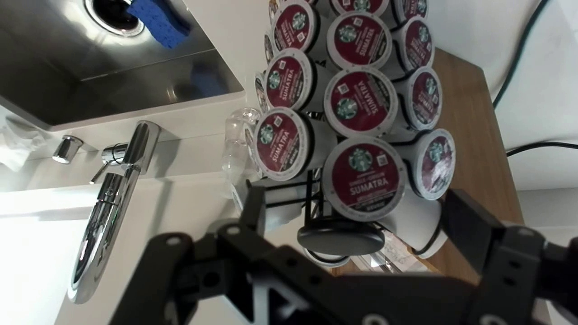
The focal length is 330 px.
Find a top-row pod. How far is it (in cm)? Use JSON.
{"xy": [365, 178], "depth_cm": 19.0}
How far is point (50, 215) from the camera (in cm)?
97.4
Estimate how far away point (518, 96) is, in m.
0.579
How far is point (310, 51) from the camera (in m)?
0.275
